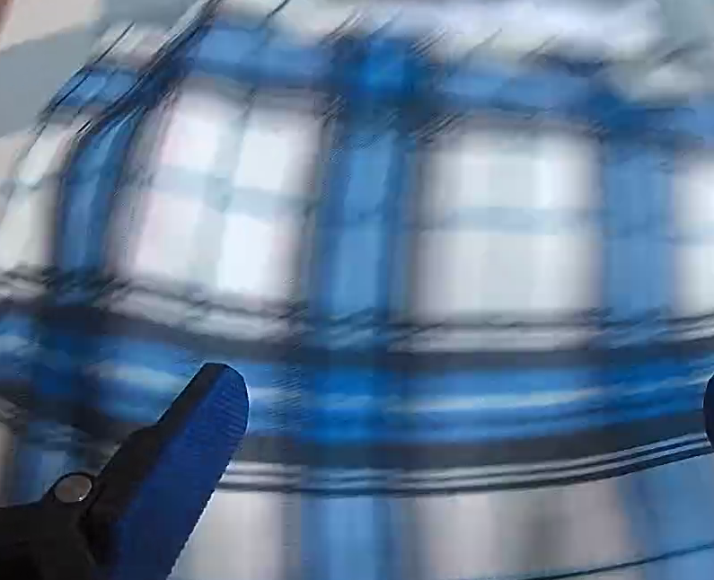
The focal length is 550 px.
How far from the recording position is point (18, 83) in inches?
8.75

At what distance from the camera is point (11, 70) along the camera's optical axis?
0.225m

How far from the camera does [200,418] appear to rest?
0.097 metres

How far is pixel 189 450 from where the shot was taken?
0.301ft

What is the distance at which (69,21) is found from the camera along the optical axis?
0.240 metres

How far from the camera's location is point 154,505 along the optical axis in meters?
0.079

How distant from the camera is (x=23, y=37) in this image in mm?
234

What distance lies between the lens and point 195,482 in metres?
0.093

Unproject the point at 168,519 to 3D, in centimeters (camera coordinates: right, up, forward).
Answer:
(-3.2, -3.7, 8.2)

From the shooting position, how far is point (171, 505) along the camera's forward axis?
84 millimetres
